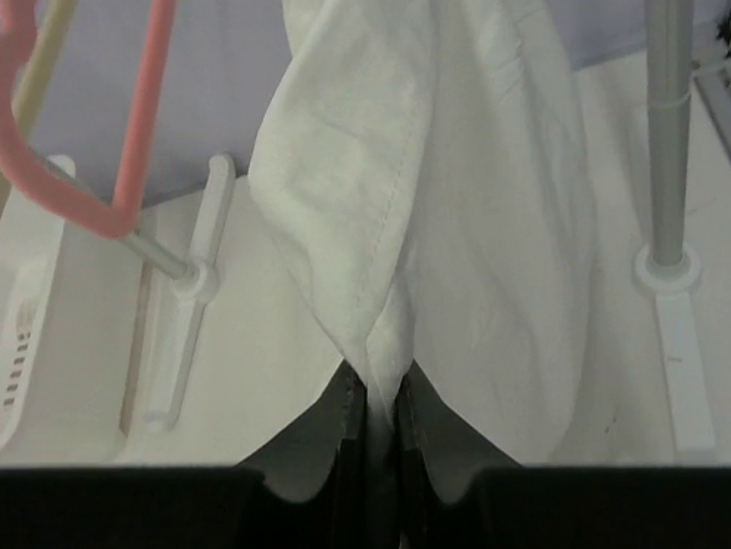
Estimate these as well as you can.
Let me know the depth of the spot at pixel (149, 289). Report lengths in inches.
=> 29.1 in
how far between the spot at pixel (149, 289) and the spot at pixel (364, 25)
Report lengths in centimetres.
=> 66.8 cm
